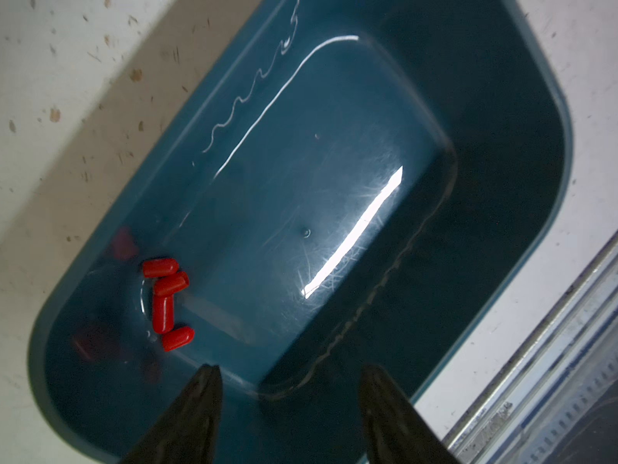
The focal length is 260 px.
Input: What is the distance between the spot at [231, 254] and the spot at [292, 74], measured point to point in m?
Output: 0.107 meters
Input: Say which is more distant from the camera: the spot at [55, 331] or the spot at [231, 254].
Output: The spot at [231, 254]
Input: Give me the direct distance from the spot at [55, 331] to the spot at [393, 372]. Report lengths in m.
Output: 0.160 meters
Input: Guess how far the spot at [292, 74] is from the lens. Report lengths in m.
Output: 0.149 meters
